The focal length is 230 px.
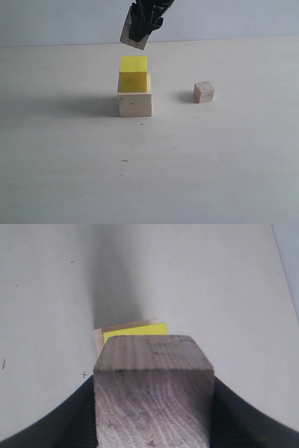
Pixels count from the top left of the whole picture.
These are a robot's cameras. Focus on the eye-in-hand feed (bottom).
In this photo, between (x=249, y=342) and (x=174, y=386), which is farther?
(x=249, y=342)

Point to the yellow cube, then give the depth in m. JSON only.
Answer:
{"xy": [134, 331], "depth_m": 0.217}

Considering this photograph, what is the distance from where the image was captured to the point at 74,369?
33.5 cm

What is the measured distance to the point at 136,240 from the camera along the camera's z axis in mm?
385

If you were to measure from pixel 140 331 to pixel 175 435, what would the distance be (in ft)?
0.510

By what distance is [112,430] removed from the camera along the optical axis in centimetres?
6.9

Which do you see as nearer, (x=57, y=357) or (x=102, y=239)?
(x=57, y=357)

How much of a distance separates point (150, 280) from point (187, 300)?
0.071m

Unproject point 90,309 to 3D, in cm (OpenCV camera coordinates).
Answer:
(-8.9, -2.6, 35.2)

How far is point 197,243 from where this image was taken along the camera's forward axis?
40.9cm

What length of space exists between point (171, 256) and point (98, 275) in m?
0.128

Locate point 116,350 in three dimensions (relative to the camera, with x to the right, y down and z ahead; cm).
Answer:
(-1.5, 1.1, 10.5)

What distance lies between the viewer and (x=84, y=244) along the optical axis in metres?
0.365

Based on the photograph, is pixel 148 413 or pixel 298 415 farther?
pixel 298 415

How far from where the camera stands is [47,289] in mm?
344

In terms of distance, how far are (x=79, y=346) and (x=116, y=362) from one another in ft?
0.868

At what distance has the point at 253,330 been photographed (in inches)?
16.13

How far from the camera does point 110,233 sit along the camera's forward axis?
37.7 centimetres
